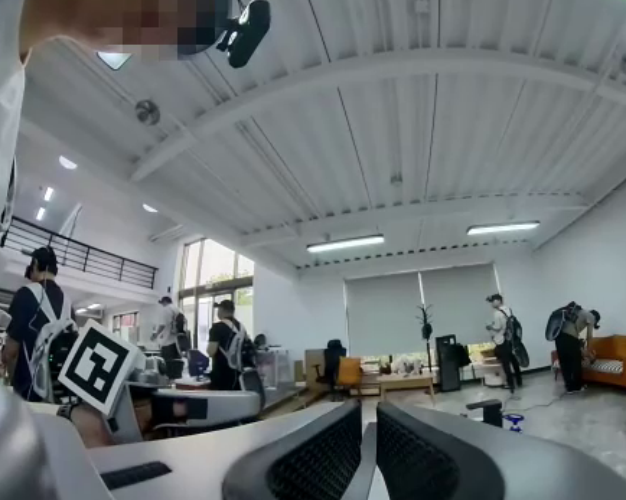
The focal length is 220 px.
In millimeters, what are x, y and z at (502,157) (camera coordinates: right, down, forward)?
(1971, -1141, 1782)

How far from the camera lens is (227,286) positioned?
20.631 feet

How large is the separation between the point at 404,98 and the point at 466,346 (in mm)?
4369

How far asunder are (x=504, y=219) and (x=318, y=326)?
14.108 ft

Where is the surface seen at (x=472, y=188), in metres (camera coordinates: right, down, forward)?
(1.978, -0.899, 2.324)

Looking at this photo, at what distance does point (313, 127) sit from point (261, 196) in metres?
1.208

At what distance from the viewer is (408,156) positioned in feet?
6.759

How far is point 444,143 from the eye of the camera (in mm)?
1825

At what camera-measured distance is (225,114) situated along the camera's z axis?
1548 mm

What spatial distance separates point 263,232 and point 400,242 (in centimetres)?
248.0

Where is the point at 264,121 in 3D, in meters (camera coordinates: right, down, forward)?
(-0.447, -1.104, 1.850)

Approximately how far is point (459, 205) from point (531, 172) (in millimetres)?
1041

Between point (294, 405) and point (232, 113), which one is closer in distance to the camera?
point (232, 113)

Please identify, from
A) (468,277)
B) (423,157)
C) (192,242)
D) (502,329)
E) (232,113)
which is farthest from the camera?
(192,242)

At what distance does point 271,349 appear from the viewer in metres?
4.343

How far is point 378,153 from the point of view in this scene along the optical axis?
209.7cm

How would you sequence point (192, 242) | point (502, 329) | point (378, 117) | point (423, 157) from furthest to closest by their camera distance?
point (192, 242)
point (502, 329)
point (423, 157)
point (378, 117)

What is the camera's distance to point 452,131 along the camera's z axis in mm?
1687

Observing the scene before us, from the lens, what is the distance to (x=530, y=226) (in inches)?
87.56

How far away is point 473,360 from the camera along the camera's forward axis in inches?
122.92

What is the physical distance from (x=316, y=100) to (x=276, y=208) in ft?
5.372

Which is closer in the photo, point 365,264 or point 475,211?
point 475,211

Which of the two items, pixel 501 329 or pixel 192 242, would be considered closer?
pixel 501 329
